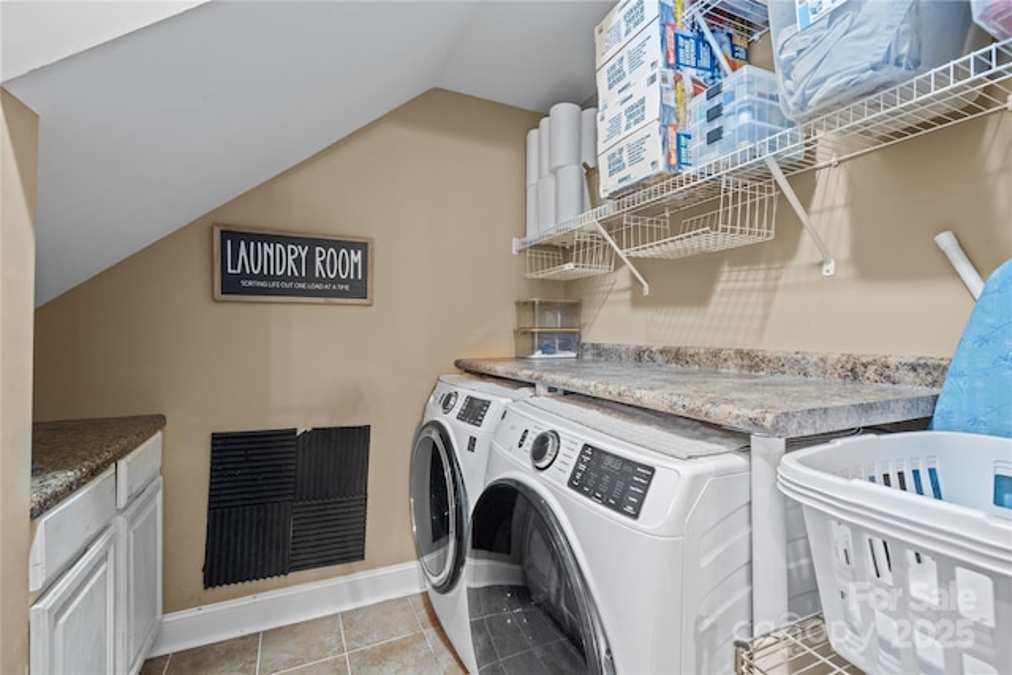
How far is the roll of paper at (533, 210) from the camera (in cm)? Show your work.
Edges: (532, 183), (532, 238)
Real size ≈ 28.5 cm
Size in pixels = 238 − 183 = 55 px
Focal length ≈ 460 px
Distance from the camera = focal length × real size ÷ size in pixels = 460 × 28.5 ÷ 55 = 238.4 cm
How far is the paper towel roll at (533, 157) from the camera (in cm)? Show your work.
Edges: (533, 128), (532, 184)
Real size ≈ 29.1 cm
Size in pixels = √((533 − 532)² + (184 − 128)²) = 56 px
Distance from the camera = focal length × real size ÷ size in pixels = 460 × 29.1 ÷ 56 = 239.0 cm
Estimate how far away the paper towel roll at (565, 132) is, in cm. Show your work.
Edges: (564, 102), (564, 166)
Real size ≈ 30.5 cm
Size in pixels = 166 − 102 = 64 px
Distance from the camera = focal length × real size ÷ size in pixels = 460 × 30.5 ÷ 64 = 219.2 cm
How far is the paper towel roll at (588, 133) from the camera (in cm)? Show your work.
Edges: (589, 107), (589, 167)
Real size ≈ 28.5 cm
Size in pixels = 167 − 107 = 60 px
Distance from the camera = focal length × real size ÷ size in pixels = 460 × 28.5 ÷ 60 = 218.5 cm
